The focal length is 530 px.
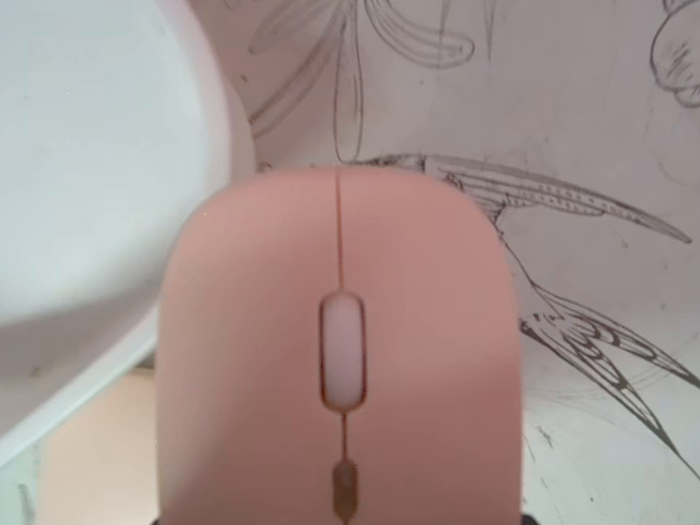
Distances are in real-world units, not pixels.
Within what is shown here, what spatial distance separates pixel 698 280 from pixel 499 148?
0.071m

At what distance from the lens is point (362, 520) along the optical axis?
0.082 m

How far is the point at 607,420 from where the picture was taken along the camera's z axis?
0.170 metres

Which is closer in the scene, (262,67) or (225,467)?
(225,467)

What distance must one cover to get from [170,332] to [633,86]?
0.494ft

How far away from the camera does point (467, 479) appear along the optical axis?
3.25 inches

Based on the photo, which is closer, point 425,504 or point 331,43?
point 425,504

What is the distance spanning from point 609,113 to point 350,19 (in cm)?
8.4

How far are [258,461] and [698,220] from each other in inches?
5.92

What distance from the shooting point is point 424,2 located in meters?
0.162

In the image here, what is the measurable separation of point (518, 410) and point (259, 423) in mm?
40

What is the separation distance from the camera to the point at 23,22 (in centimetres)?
16.6

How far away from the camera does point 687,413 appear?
0.168 m

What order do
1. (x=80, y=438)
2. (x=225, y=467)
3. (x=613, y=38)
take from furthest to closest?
(x=80, y=438) > (x=613, y=38) > (x=225, y=467)

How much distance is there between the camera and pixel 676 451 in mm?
169

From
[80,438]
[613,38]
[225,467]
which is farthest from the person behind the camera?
[80,438]

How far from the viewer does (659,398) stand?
0.168 meters

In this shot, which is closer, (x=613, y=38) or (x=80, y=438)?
(x=613, y=38)

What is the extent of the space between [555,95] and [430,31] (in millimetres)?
42

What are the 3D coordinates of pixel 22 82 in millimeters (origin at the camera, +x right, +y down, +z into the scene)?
(-106, -54, 168)

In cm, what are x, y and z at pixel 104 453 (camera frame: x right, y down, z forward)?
(-8.6, 6.2, 18.5)

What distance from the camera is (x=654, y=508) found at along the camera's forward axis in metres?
0.171

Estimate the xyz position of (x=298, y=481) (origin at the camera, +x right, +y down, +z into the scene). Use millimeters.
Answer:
(-8, 30, 80)
